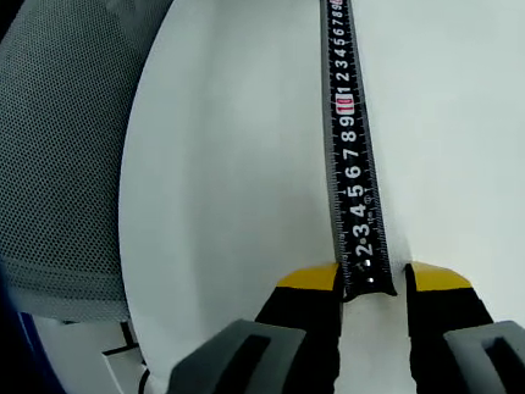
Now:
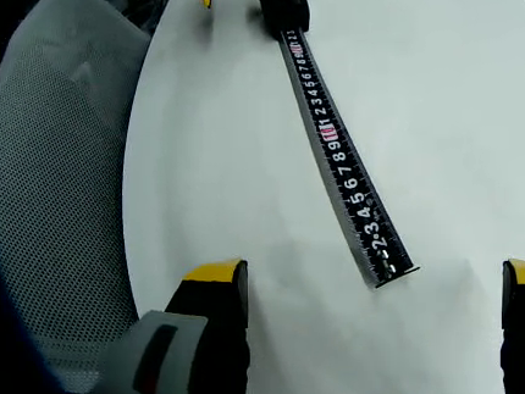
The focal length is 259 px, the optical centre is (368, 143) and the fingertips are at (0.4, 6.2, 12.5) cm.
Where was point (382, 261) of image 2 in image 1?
[359, 272]
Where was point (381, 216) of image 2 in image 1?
[375, 220]
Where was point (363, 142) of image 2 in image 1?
[383, 121]
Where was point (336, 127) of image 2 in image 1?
[355, 99]
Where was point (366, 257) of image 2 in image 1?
[345, 263]
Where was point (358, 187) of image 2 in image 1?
[359, 178]
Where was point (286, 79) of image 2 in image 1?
[317, 31]
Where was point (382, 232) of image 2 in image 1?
[371, 238]
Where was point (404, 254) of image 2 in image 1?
[387, 270]
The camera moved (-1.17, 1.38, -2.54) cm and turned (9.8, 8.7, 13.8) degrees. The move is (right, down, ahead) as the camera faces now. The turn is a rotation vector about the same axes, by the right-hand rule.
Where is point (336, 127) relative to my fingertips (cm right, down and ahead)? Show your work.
In image 1: (355, 99)
Lens distortion: small
Without the rotation = (355, 99) rotated by (-9.8, -8.7, -13.8) degrees = (311, 152)
Parallax in x = 311 − 336 = -25 px
Pixels from centre = 311 − 368 = -57 px
Depth = (focal length × move right − pixels from centre × move ahead) / parallax = (259 × (-1.17) − (-57) × (-2.54)) / (-25) = (-303.03 − 144.78) / (-25) = -447.81 / (-25) = 17.9 cm
Right of the camera = (x − centre x) × depth / focal length = (336 − 368) × 17.9 / 259 = -2.2 cm
Down from the camera = (y − centre y) × depth / focal length = (127 − 143) × 17.9 / 259 = -1.1 cm
Offset = (right, down, depth) − fingertips = (-2.2, -1.1, 17.9) − (0.4, 6.2, 12.5) = (-2.6, -7.3, 5.4) cm
If I closed now, would that point be between the fingertips? no
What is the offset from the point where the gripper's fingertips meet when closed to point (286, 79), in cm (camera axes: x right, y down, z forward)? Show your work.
In image 1: (317, 31)
Lens distortion: small
Without the rotation = (317, 31) rotated by (-9.8, -8.7, -13.8) degrees = (258, 96)
Parallax in x = 258 − 286 = -28 px
Pixels from centre = 258 − 368 = -110 px
Depth = (focal length × move right − pixels from centre × move ahead) / parallax = (259 × (-1.17) − (-110) × (-2.54)) / (-28) = (-303.03 − 279.4) / (-28) = -582.43 / (-28) = 20.8 cm
Right of the camera ≈ -7.0 cm
Down from the camera ≈ -5.4 cm
Offset = (right, down, depth) − fingertips = (-7.0, -5.4, 20.8) − (0.4, 6.2, 12.5) = (-7.4, -11.6, 8.3) cm
If I closed now, would that point be between the fingertips? no
